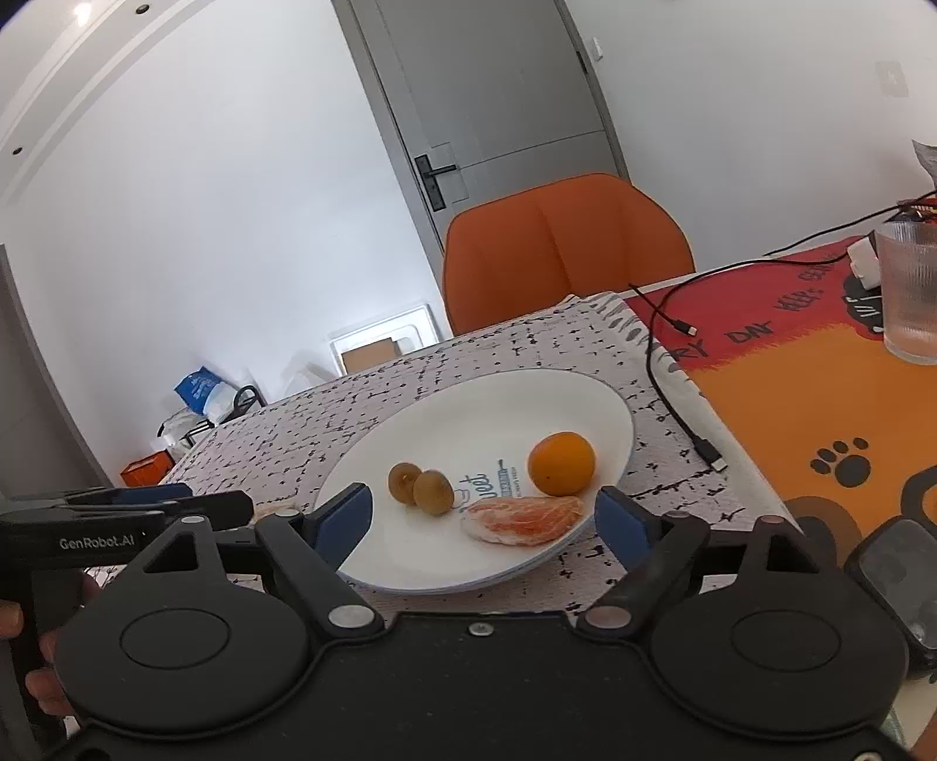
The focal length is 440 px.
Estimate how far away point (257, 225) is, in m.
1.614
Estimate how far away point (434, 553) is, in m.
0.236
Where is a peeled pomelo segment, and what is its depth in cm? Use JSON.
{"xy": [525, 521], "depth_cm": 21.1}
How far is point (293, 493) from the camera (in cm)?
35.9
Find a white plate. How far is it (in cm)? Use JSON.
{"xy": [479, 429], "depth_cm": 32.8}
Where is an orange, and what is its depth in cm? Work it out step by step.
Position in the image: (561, 463)
Edges: (527, 466), (595, 462)
Span in the image = √((595 - 527)² + (466 - 462)²) = 68 px
Physical span ≈ 3.8 cm
Distance = focal length · physical span / span in the image = 440 · 3.8 / 68 = 24.6 cm
